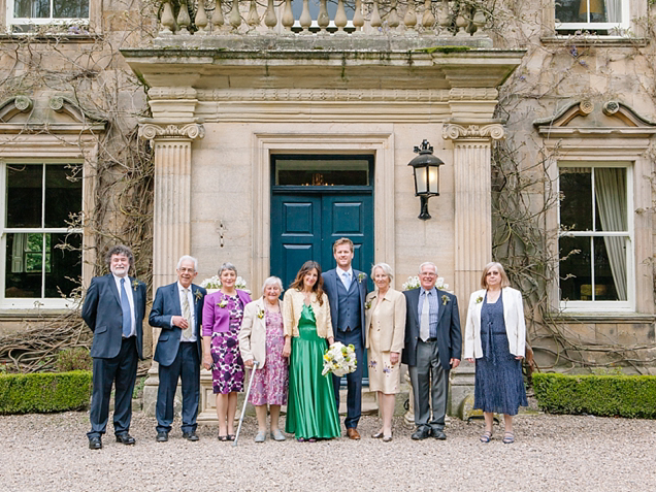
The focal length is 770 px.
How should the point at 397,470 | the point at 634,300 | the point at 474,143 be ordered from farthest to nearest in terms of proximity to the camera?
1. the point at 634,300
2. the point at 474,143
3. the point at 397,470

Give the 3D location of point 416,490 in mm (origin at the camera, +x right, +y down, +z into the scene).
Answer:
(588, 1630, 5109)

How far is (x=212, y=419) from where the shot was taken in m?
7.54

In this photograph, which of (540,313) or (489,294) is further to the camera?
(540,313)

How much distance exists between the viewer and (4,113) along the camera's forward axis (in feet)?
31.9

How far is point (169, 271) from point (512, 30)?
542cm

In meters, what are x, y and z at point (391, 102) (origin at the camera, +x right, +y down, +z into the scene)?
(0.70, -1.58, 8.43)

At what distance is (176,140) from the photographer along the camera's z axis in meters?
8.22

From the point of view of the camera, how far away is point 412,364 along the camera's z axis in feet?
22.7

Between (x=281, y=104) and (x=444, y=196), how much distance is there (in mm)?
2049

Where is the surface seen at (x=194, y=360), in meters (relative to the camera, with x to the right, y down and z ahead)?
(-1.19, 1.02, 6.79)

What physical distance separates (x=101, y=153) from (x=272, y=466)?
18.2 feet

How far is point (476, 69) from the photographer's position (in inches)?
321

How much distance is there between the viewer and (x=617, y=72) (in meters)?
10.0

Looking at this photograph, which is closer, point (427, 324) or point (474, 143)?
point (427, 324)

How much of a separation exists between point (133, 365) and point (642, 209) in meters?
6.70

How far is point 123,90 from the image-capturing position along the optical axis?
392 inches

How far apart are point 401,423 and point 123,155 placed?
4.99 m

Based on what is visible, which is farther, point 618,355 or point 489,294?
point 618,355

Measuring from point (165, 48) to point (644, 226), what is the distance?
6342 mm

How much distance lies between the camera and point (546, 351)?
384 inches

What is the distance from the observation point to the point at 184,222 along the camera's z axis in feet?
26.8

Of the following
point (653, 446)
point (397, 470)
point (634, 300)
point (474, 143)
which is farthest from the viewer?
point (634, 300)
